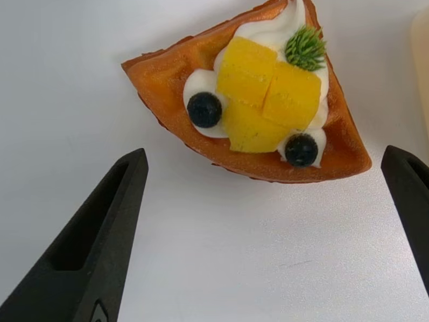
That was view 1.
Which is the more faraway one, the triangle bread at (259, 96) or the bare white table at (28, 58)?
the bare white table

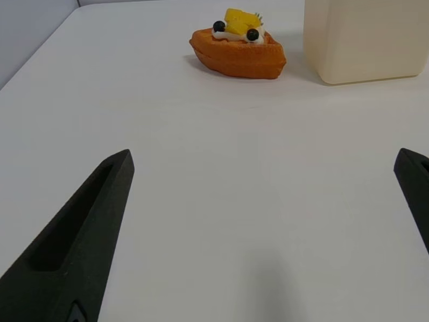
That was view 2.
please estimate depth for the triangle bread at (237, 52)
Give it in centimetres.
35.9 centimetres

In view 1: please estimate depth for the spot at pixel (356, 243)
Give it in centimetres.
17.9 centimetres

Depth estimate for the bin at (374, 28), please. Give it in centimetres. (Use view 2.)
30.9 centimetres

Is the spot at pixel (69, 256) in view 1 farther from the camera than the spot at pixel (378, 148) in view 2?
no

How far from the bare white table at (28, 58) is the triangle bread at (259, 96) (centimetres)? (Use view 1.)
13.4 centimetres

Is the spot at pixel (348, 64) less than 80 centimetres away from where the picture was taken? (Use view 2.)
yes

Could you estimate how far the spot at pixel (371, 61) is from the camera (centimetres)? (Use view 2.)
33.4 centimetres

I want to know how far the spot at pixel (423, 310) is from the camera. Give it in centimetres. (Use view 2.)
17.0 centimetres

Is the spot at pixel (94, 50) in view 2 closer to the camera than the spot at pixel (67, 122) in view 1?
no

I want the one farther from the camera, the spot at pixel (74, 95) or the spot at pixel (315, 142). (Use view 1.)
the spot at pixel (74, 95)

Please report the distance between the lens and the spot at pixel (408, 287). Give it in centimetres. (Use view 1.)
17.8 centimetres

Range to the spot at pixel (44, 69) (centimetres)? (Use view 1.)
18.9 centimetres

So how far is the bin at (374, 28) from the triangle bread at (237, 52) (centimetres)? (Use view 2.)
13.2 centimetres

